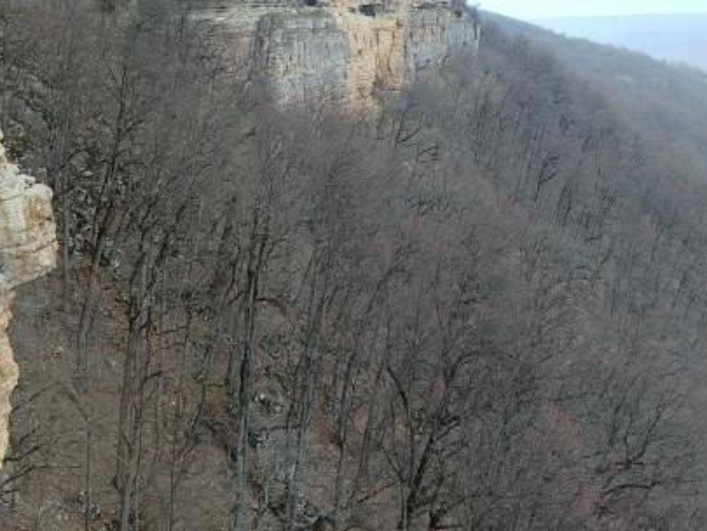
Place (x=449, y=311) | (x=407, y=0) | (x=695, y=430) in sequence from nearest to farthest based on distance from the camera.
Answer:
(x=449, y=311)
(x=695, y=430)
(x=407, y=0)

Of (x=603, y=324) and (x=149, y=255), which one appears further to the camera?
(x=603, y=324)

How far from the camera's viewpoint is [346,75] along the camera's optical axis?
45.6m

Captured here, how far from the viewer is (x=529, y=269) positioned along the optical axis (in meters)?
33.1

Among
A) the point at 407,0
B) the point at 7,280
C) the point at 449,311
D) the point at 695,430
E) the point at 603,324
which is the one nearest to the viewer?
the point at 7,280

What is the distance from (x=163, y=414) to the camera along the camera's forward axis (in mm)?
21685

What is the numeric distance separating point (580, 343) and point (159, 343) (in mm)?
15015

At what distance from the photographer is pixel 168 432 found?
21.7 meters

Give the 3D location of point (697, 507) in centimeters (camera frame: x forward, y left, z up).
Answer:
(2686, -1102, -775)

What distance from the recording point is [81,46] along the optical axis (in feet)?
70.4

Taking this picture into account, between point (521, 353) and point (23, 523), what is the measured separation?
465 inches

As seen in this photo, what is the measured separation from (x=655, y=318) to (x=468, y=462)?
2724 cm

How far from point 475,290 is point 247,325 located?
6.36 meters

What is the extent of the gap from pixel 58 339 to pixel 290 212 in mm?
6878

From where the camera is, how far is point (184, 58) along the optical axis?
2625cm

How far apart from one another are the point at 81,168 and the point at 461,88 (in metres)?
39.8

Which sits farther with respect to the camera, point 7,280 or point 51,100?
point 51,100

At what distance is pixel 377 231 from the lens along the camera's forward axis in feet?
80.8

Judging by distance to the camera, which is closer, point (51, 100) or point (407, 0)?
point (51, 100)

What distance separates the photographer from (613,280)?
45600mm

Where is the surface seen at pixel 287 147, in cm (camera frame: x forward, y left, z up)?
(2462, 199, 353)

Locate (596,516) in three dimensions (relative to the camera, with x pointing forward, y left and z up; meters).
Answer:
(23.07, -6.70, -6.92)

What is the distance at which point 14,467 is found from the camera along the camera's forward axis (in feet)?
54.1
